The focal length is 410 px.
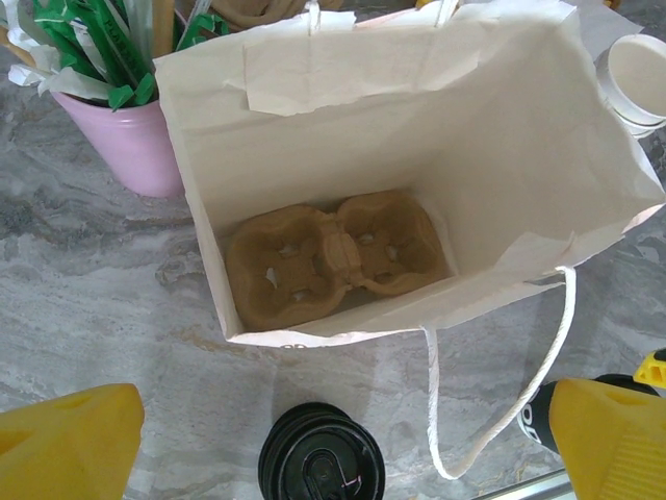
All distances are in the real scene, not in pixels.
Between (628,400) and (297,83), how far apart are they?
185 millimetres

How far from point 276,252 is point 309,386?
13.6 centimetres

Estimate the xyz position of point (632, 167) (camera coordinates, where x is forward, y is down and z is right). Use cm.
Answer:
(19.5, -4.0, 14.2)

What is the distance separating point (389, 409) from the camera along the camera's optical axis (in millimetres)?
408

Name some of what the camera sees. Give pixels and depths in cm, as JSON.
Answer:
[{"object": "cardboard carrier", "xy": [333, 255], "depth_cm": 36.5}]

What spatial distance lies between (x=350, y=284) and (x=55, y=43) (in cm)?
26.8

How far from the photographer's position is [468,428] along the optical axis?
0.418m

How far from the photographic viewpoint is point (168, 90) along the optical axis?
173mm

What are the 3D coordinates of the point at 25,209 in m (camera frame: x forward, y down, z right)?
(0.387, -0.039, -0.300)

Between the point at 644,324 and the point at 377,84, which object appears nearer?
the point at 377,84

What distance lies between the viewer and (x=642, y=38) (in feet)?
1.227

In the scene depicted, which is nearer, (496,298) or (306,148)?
(496,298)

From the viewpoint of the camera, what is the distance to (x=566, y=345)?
461 mm

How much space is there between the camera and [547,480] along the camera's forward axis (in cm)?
42.2

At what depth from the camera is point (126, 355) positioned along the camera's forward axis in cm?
37.5

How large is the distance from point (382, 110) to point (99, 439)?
229 millimetres

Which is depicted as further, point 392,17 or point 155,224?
point 155,224

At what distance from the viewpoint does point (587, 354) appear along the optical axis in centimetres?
46.3
